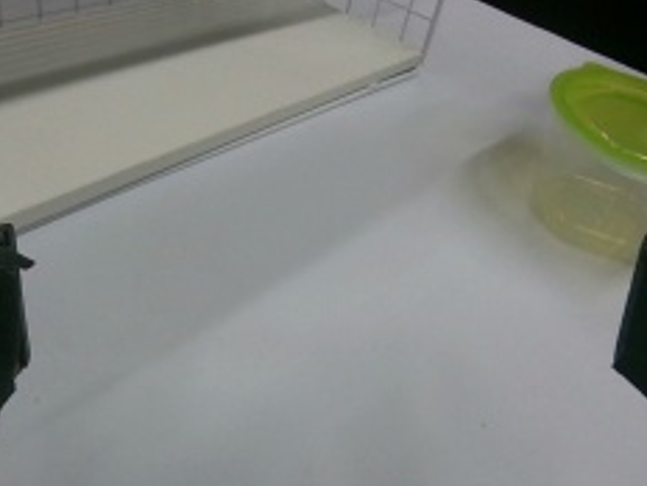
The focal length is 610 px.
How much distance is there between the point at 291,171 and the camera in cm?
32.0

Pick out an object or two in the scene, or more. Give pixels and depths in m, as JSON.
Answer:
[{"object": "white board", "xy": [51, 132], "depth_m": 0.278}]

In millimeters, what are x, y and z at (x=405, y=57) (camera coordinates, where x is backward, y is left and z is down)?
(-420, -55, -128)

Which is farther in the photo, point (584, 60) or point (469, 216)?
point (584, 60)

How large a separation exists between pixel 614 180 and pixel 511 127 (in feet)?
0.396

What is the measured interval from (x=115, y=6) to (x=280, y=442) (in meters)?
0.314

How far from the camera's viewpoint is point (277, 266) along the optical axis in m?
0.266

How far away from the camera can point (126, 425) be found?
19.6 cm

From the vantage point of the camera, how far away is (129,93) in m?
0.317

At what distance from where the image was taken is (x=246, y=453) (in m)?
0.200

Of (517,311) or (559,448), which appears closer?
(559,448)

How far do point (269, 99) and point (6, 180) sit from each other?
0.152 m

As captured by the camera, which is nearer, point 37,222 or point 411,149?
point 37,222

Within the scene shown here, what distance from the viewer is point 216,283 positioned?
250 millimetres

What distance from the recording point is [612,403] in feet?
0.826

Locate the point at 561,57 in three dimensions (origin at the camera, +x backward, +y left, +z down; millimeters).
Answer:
(-515, -195, -153)

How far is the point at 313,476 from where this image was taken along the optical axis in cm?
19.9

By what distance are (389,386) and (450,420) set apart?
0.081 ft
